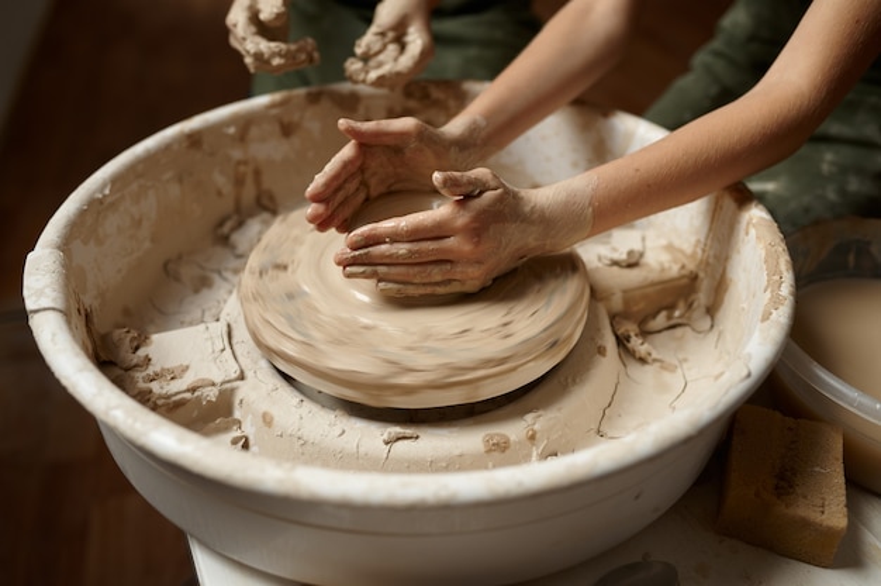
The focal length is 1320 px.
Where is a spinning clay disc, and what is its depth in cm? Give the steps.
Location: (406, 328)
Endpoints: (242, 306), (574, 340)
Apparent span = √((574 - 242)² + (340 - 306)²) = 334 px
Actual span ≈ 26.5 cm
Depth = focal length × actual span / apparent span = 1320 × 26.5 / 334 = 104.7 cm
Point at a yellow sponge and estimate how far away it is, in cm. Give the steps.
Location: (786, 486)
Endpoints: (755, 406), (816, 565)
Apparent span = √((816 - 755)² + (565 - 406)²) = 170 px
Actual span ≈ 13.2 cm
Depth = focal length × actual span / apparent span = 1320 × 13.2 / 170 = 102.5 cm
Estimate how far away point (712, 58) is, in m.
1.463
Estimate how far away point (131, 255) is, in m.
1.213
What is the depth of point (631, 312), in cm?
119.7
